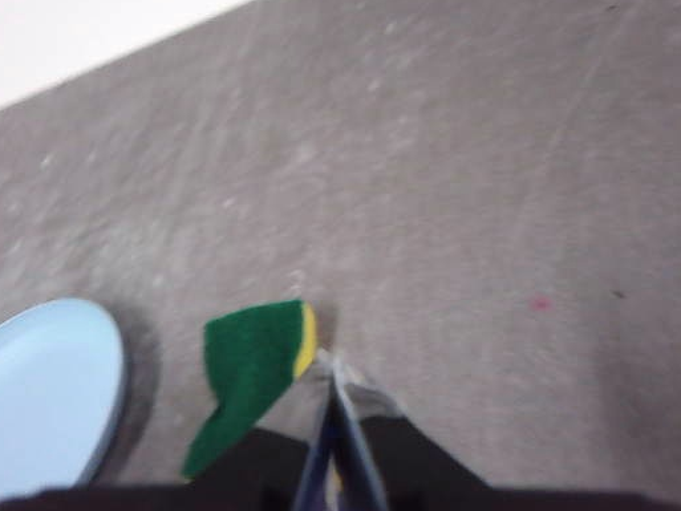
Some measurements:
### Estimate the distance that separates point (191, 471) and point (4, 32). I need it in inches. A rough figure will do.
28 in.

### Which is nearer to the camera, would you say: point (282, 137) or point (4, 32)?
Point (282, 137).

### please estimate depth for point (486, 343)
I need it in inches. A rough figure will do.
12 in.

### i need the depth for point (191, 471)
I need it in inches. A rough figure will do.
13 in.

